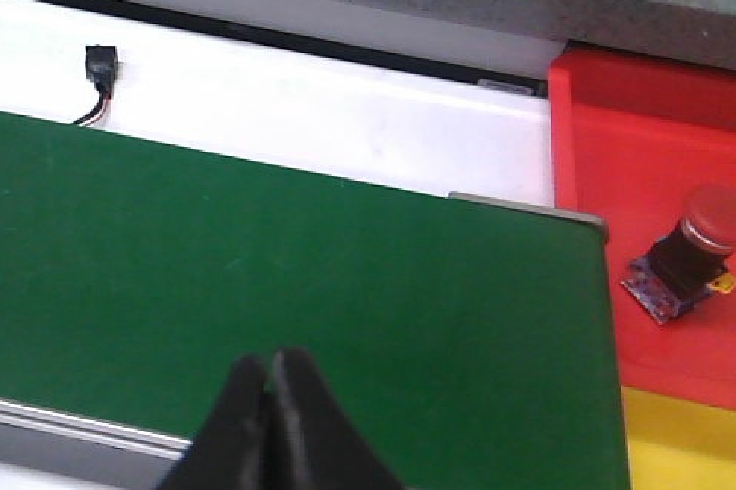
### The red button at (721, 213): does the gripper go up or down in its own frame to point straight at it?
down

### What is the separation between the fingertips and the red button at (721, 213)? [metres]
0.333 m

